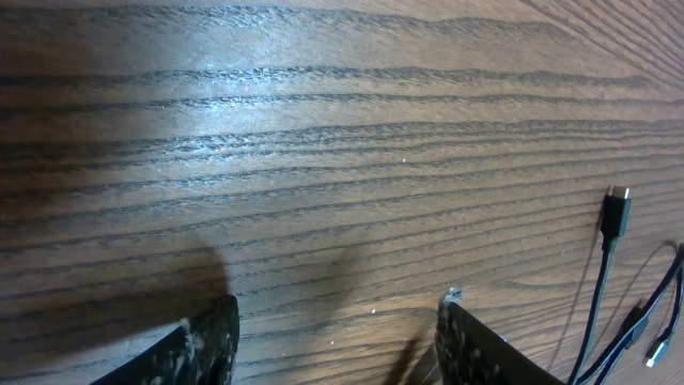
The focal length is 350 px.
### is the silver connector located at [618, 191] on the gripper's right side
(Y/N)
Y.

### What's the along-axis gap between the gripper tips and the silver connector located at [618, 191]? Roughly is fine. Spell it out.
Twelve centimetres.

